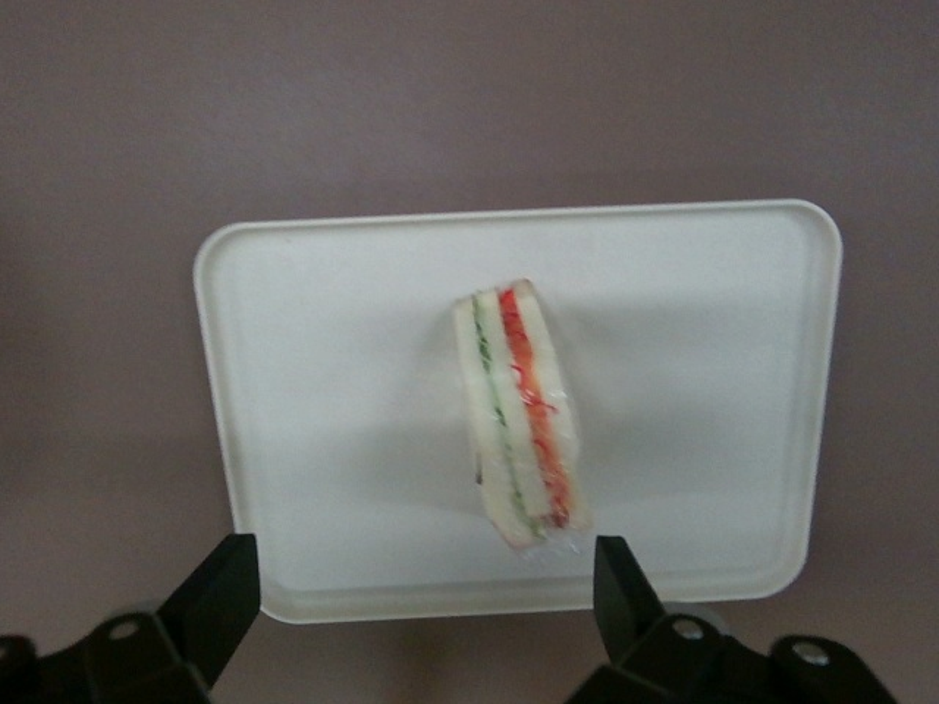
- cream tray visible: Yes
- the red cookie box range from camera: No red cookie box in this image
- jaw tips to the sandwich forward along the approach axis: 135 mm
